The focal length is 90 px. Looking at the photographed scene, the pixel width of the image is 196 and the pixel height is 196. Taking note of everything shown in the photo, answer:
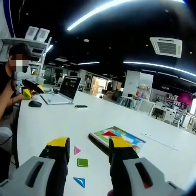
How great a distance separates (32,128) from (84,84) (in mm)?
5276

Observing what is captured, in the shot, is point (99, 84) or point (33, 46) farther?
point (99, 84)

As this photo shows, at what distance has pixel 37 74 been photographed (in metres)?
1.904

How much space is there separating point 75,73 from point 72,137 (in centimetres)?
538.8

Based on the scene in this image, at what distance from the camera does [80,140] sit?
301 millimetres

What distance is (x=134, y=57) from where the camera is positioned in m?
3.388

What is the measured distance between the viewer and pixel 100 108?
2.806ft

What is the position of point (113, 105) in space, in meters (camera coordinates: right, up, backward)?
(0.220, -0.099, -1.191)

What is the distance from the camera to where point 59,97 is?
834 mm

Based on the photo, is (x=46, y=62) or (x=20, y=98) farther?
(x=46, y=62)

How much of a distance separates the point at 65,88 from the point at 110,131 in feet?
2.312

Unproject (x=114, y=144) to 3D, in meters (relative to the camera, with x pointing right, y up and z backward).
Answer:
(0.020, -0.052, -0.085)

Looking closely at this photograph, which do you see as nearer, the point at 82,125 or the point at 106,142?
the point at 106,142

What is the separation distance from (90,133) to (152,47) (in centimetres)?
315.9

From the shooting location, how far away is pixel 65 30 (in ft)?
7.241

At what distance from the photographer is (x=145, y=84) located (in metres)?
3.620

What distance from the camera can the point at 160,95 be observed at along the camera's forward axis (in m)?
4.544
